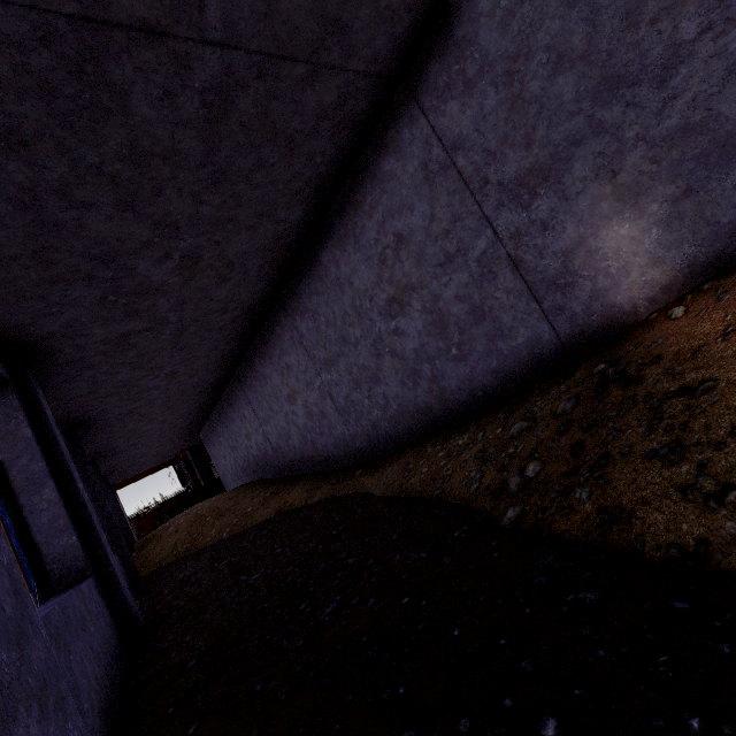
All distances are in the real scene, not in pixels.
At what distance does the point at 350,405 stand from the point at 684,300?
4.50 metres

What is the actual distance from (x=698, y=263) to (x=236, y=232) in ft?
13.9

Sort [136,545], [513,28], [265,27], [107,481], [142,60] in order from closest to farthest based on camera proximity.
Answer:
[142,60] < [265,27] < [513,28] < [136,545] < [107,481]

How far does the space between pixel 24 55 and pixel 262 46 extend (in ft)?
4.47

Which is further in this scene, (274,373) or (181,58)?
(274,373)

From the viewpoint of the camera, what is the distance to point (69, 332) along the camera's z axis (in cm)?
449

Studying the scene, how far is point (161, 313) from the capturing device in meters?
5.14

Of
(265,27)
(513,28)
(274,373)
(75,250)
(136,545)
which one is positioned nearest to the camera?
(265,27)

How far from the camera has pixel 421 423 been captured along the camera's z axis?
16.0 feet

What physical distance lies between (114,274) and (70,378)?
272 cm

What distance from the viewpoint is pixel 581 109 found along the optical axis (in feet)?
8.32

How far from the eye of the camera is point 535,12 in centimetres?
254

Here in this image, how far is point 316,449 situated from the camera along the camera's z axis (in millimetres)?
7602

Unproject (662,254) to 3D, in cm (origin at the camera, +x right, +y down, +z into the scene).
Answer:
(198, -76, 247)

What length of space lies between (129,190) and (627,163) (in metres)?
3.76

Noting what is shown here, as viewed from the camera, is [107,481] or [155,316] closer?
[155,316]

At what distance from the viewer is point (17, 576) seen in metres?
1.30

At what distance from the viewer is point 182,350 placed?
6688 mm

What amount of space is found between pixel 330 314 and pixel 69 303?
3119mm

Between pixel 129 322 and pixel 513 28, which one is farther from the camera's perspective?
pixel 129 322

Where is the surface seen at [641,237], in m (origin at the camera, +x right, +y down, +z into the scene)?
(1.87, -0.90, 2.53)

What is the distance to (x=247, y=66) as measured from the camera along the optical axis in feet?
8.55

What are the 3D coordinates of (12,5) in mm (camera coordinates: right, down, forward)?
(-1728, -1761, 1786)
